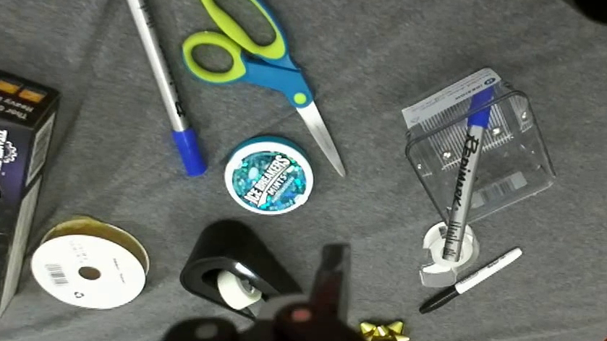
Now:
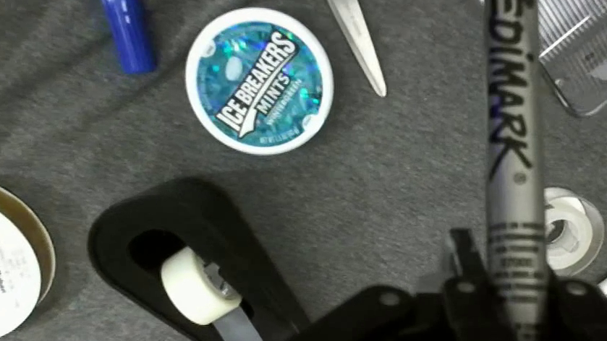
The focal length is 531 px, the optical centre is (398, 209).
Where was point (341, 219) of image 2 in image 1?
[319, 239]
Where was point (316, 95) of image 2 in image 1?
[302, 185]
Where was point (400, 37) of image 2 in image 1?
[355, 144]
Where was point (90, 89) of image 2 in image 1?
[166, 177]
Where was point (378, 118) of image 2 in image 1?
[342, 187]
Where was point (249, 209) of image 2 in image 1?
[263, 234]
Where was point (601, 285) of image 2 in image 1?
[482, 270]
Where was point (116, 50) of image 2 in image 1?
[183, 164]
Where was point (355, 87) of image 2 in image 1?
[327, 171]
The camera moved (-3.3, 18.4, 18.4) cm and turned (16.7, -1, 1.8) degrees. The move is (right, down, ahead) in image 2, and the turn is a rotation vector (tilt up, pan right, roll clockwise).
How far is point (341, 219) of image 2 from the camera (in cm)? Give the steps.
Match in image 1: (319, 239)
Lens distortion: small
Corrected for the turn = (319, 239) rotated by (-16.7, 1, -1.8) degrees = (327, 404)
Shift in y = 404 - 219 = 185 px
Pixels from centre = 404 - 209 = 195 px
Depth = (focal length · move down - pixels from centre · move ahead) / shift = (531 · 18.4 - 195 · 18.4) / 185 = (9770.4 - 3588) / 185 = 6182.4 / 185 = 33.4 cm
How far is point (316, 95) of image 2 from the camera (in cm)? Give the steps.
Match in image 1: (302, 185)
Lens distortion: small
Corrected for the turn = (302, 185) rotated by (-16.7, 1, -1.8) degrees = (311, 345)
Shift in y = 345 - 95 = 250 px
Pixels from centre = 345 - 209 = 136 px
Depth = (focal length · move down - pixels from centre · move ahead) / shift = (531 · 18.4 - 136 · 18.4) / 250 = (9770.4 - 2502.4) / 250 = 7268 / 250 = 29.1 cm
